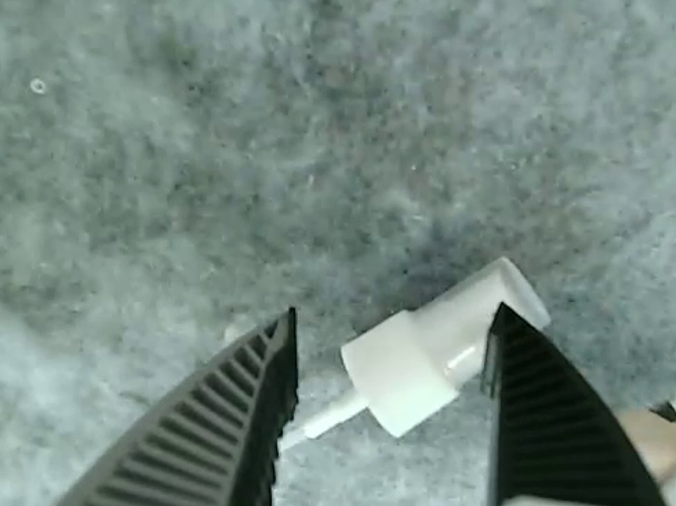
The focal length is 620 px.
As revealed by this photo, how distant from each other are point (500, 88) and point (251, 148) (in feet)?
0.158

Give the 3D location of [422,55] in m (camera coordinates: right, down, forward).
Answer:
(0.015, -0.036, 0.113)

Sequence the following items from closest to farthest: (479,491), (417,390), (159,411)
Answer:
(159,411) → (417,390) → (479,491)

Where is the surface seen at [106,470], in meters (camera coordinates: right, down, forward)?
(-0.032, 0.030, 0.088)

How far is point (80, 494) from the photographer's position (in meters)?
0.084

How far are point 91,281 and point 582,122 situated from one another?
0.340 ft

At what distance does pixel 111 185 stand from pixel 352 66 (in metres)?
0.051

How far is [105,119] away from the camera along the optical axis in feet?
0.381

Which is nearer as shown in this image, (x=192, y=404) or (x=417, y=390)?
(x=192, y=404)

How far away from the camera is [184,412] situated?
0.101 meters

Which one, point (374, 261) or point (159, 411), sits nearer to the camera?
point (159, 411)

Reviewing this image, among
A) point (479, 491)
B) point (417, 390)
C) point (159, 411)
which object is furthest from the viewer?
point (479, 491)

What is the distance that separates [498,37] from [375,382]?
0.232 ft

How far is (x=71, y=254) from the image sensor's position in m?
0.127

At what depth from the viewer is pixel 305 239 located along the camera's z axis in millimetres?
128

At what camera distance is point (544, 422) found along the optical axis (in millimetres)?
96

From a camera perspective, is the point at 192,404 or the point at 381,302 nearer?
the point at 192,404

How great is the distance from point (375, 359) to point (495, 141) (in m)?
0.050

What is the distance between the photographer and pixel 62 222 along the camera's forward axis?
0.124m

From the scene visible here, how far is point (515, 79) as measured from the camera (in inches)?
4.55

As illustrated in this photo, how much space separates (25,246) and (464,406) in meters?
0.103

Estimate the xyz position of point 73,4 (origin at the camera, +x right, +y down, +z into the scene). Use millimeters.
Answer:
(-44, -42, 108)

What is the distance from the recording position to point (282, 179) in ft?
0.402
